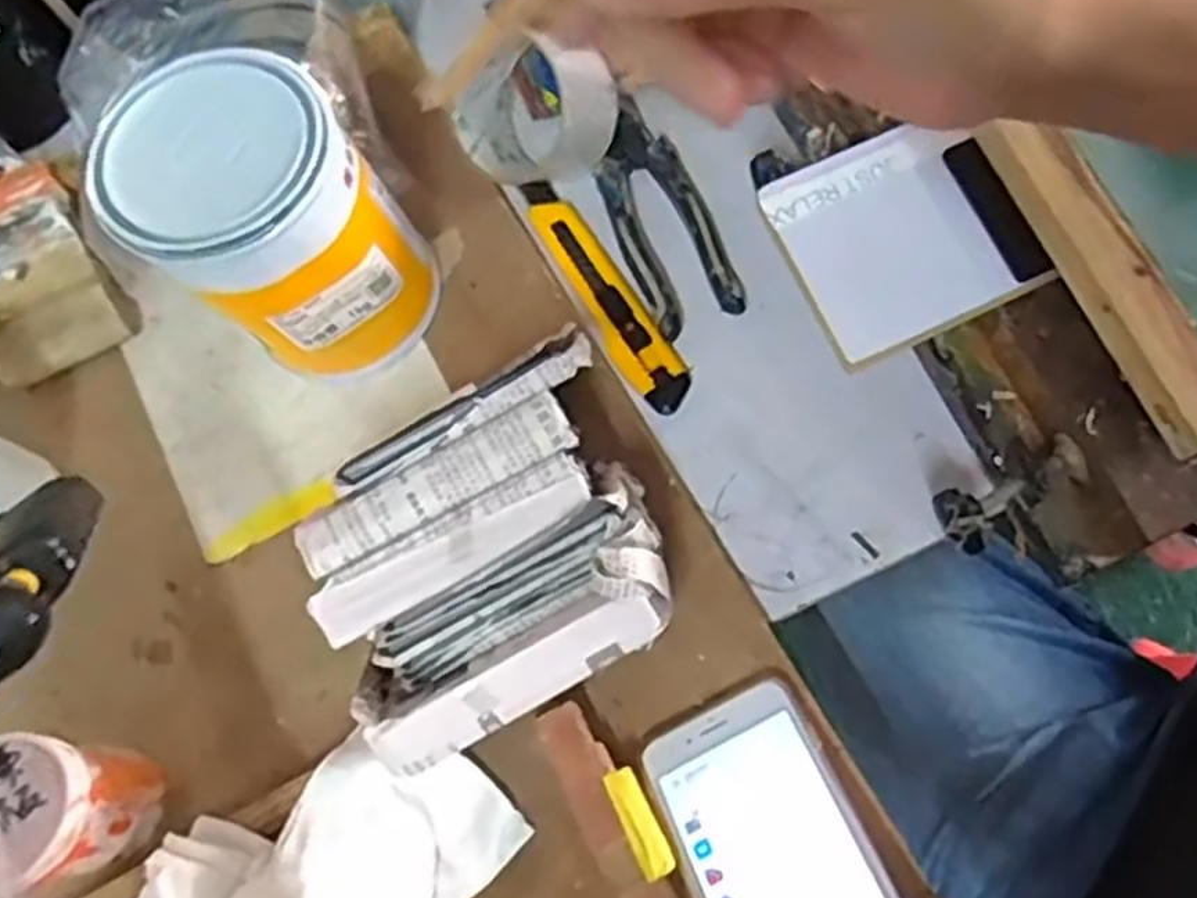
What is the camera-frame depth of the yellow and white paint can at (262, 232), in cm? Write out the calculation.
Edge pixels: (158, 67), (359, 375)
True size across the view ≈ 17.9 cm
Size in the image = √((359 − 158)² + (375 − 67)²) = 368 px
Focal length ≈ 980 px
Distance = focal length × true size ÷ size in the image = 980 × 17.9 ÷ 368 = 47.7 cm
